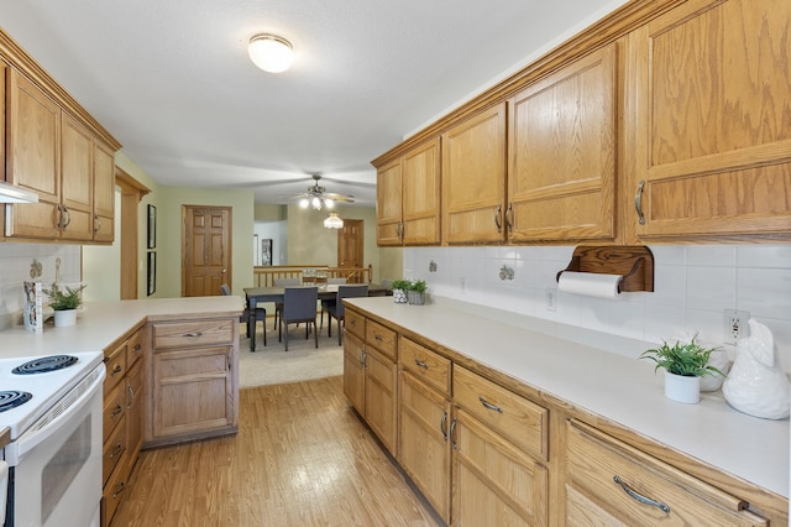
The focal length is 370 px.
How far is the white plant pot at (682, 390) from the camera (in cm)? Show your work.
Opposite edges: (664, 387), (700, 387)
True span ~ 10.4 cm
Apparent span = 700 - 664 = 36 px
Distance from the camera = focal length * true span / apparent span = 370 * 10.4 / 36 = 106.9 cm
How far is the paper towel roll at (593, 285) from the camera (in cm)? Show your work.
Opposite edges: (557, 282), (618, 287)
True span ~ 25.7 cm
Apparent span = sqrt((618 - 557)**2 + (287 - 282)**2) = 61 px
Distance from the camera = focal length * true span / apparent span = 370 * 25.7 / 61 = 155.9 cm
